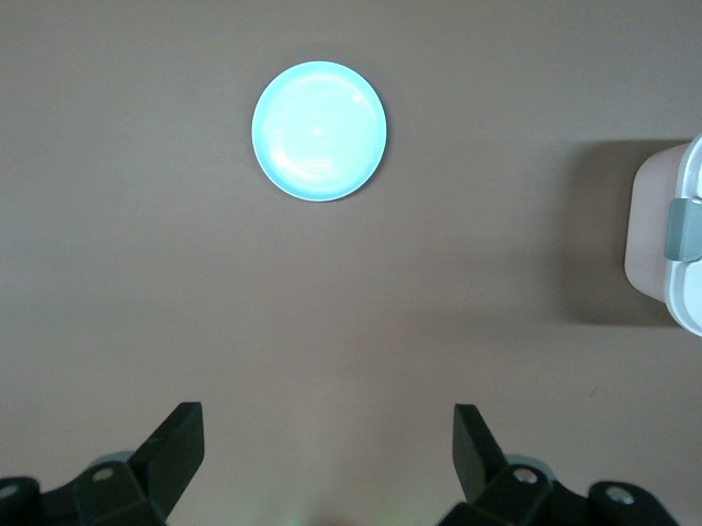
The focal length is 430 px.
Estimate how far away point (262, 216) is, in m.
0.618
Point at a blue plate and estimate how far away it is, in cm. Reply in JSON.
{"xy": [320, 126], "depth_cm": 58.6}
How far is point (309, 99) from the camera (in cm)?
58.1
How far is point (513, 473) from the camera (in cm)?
10.7
